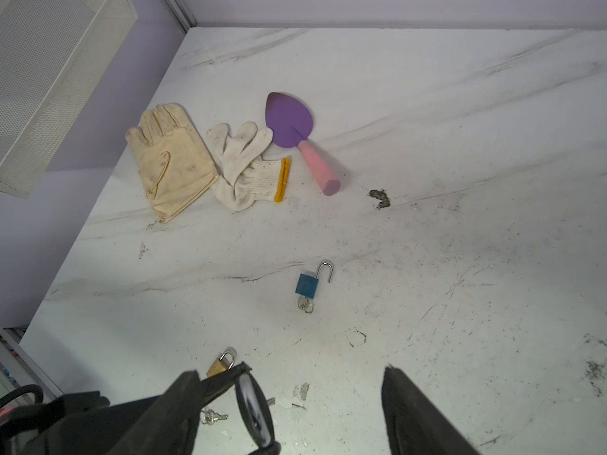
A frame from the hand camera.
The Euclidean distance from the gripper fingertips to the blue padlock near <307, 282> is 10 in.
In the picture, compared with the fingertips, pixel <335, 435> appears lower.
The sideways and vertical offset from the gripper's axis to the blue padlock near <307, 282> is 1 in right and 5 in down.
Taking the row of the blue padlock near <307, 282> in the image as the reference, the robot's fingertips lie below it.
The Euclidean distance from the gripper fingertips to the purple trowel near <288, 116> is 16 in.
